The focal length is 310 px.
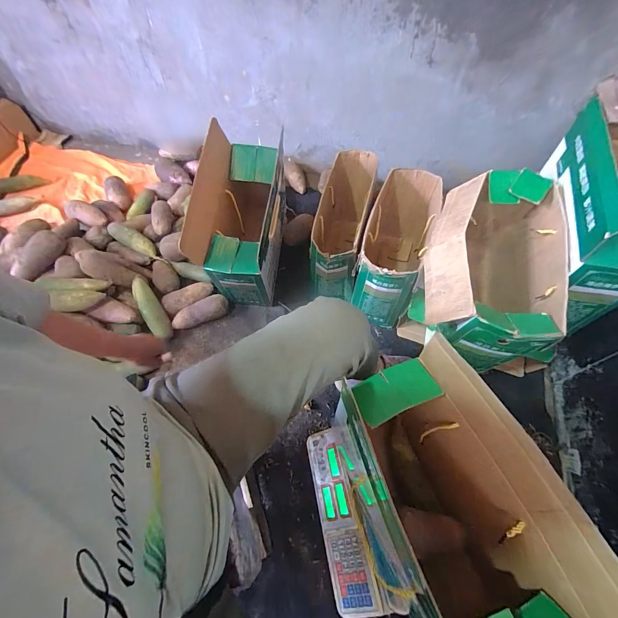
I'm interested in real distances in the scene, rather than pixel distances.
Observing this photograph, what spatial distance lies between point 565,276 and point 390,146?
76.9 centimetres

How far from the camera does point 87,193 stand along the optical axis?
46.17 inches

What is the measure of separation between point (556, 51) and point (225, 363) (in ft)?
3.605

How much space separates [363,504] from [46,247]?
100.5 cm

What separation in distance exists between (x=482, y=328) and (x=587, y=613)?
0.358m

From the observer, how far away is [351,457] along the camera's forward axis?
657mm

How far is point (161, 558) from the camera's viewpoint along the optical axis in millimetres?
253

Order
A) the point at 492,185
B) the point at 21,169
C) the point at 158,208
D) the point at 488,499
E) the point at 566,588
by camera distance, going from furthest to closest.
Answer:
the point at 21,169, the point at 158,208, the point at 492,185, the point at 488,499, the point at 566,588

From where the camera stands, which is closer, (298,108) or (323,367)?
(323,367)

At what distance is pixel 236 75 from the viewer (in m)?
0.986

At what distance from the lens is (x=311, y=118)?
3.503 feet

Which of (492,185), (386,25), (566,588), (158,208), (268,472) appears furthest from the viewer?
(158,208)

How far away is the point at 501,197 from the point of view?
649 mm

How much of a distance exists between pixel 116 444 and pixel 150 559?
91 millimetres

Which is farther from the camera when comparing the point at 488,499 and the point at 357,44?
the point at 357,44

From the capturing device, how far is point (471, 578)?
578 mm

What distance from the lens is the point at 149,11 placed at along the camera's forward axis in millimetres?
878

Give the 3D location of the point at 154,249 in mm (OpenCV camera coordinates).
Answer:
(-490, -189, 971)

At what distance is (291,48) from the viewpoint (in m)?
0.896

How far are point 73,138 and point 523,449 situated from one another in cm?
175.5

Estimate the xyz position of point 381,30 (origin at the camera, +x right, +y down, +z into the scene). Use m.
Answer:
(0.195, -0.747, 0.825)

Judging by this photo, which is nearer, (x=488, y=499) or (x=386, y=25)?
(x=488, y=499)

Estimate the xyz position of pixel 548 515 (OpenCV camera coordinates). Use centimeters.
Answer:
(26.7, 23.1, 34.2)
